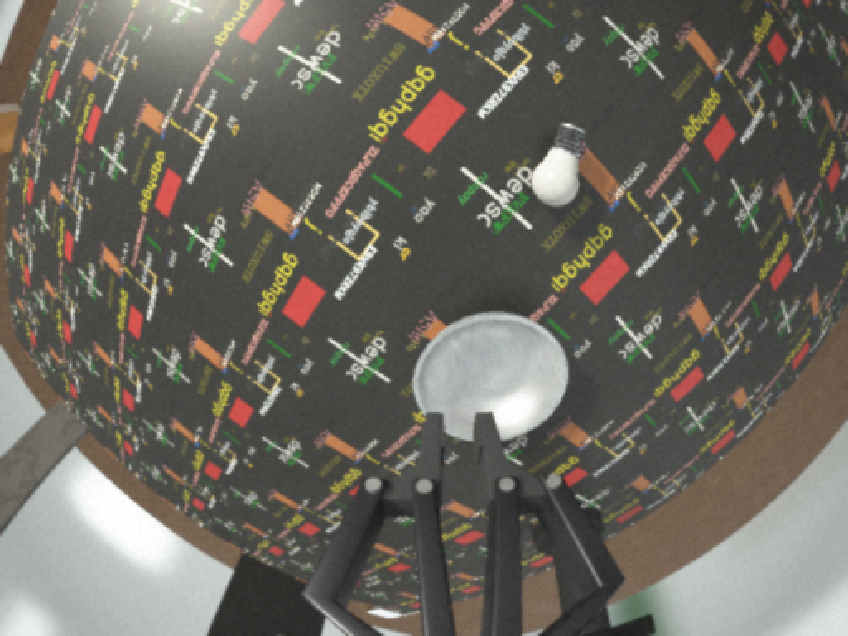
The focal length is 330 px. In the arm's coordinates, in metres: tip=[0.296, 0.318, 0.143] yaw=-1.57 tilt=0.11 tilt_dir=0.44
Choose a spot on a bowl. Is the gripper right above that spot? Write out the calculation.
Bowl: at (492, 375)
Going straight down, the gripper lands at: (456, 327)
Offset right in the image ~ 0.029 m
Offset up in the image ~ -0.049 m
Image right, in the arm's axes = (cos(yaw), sin(yaw)) = (cos(-1.57), sin(-1.57)) = (0.001, -1.000)
Image up, in the arm's axes = (-sin(yaw), cos(yaw)) = (1.000, 0.001)
Move = offset right * image right + offset up * image up = 0.029 * (0.001, -1.000) + (-0.049) * (1.000, 0.001) = (-0.049, -0.029) m
New position = tip + move = (0.296, 0.318) + (-0.049, -0.029) = (0.247, 0.289) m
Length of the move = sqrt((-0.049)**2 + (-0.029)**2) = 0.057 m
Lined up (within 0.02 m)? 0.057 >= 0.02, so no
